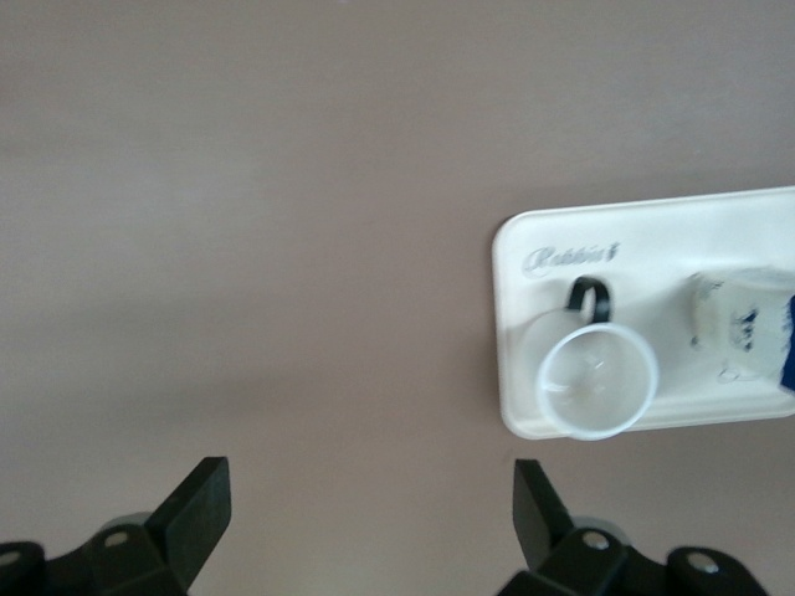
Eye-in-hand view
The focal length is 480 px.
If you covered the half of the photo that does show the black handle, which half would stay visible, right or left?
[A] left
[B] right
A
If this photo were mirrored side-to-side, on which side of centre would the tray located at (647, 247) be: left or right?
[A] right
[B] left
B
